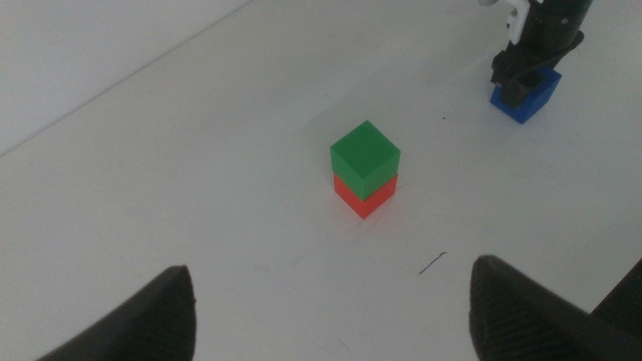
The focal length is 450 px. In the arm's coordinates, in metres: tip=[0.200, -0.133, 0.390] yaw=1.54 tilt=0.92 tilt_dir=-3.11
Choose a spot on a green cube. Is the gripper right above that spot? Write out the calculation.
Green cube: at (364, 154)
Spot straight below the gripper: below the image
Error right in the image: about 0.017 m
Error up in the image: about 0.203 m
Image right, in the arm's axes = (cos(yaw), sin(yaw)) = (cos(1.54), sin(1.54)) = (0.031, 1.000)
Image up, in the arm's axes = (-sin(yaw), cos(yaw)) = (-1.000, 0.031)
Move = error right * image right + error up * image up = 0.017 * (0.031, 1.000) + 0.203 * (-1.000, 0.031) = (-0.202, 0.023) m
Target = tip + move = (0.200, -0.133) + (-0.202, 0.023) = (-0.002, -0.110) m
Distance to move = sqrt((-0.202)^2 + 0.023^2) = 0.203 m
Lined up (within 0.02 m)? 0.203 >= 0.02, so no
